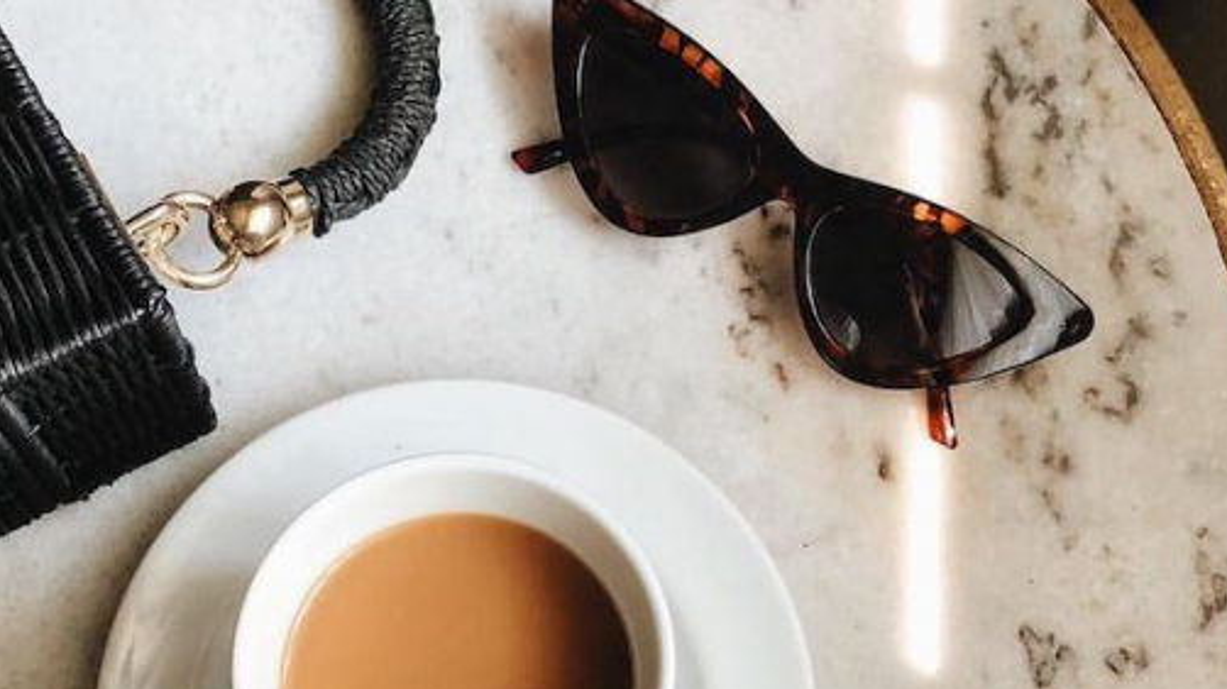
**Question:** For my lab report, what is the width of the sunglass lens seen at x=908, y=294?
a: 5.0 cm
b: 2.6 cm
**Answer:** a: 5.0 cm

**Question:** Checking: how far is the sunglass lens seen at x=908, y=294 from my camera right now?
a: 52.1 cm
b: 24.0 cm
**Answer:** a: 52.1 cm

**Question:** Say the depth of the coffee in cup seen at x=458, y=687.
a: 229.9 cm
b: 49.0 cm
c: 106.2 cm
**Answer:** b: 49.0 cm

